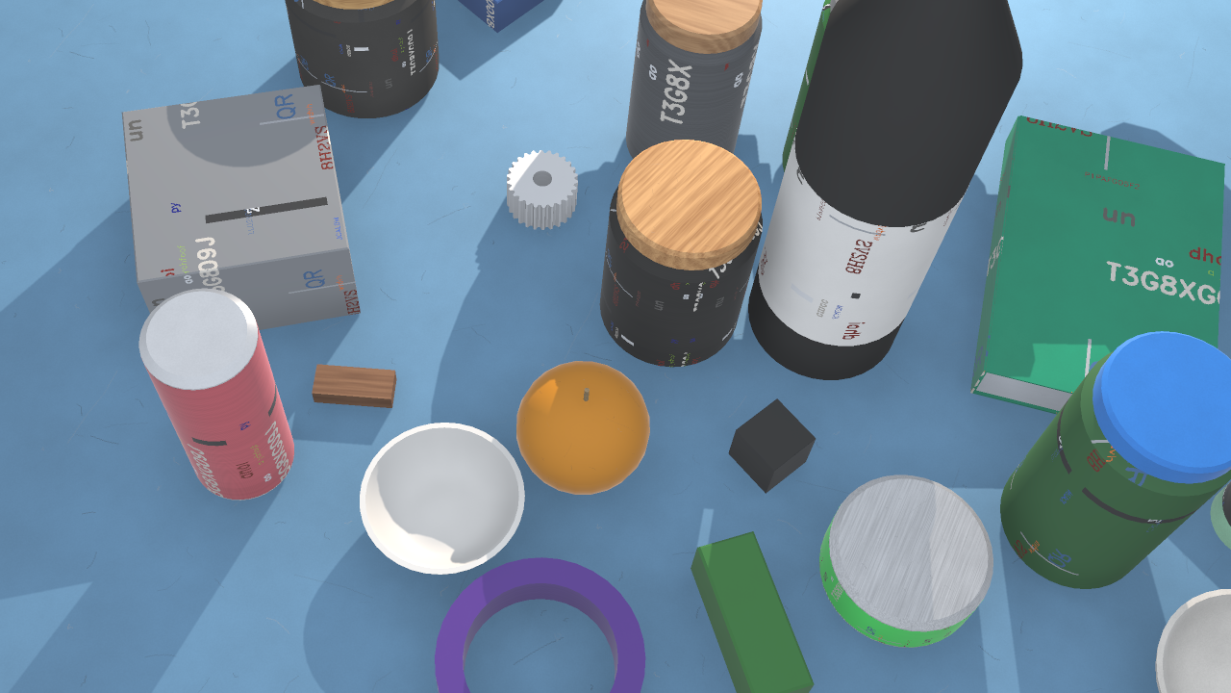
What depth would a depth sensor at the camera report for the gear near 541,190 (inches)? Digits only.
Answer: 32.4
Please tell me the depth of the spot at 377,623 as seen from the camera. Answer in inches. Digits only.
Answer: 28.1
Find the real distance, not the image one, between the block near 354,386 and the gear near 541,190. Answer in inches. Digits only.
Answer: 6.4
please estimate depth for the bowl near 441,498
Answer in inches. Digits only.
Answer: 29.3
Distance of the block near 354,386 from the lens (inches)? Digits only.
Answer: 30.2
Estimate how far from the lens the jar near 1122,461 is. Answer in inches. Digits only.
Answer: 25.1
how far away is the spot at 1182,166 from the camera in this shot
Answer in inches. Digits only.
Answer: 33.9
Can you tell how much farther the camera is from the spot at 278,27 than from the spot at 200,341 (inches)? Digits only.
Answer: 10.5
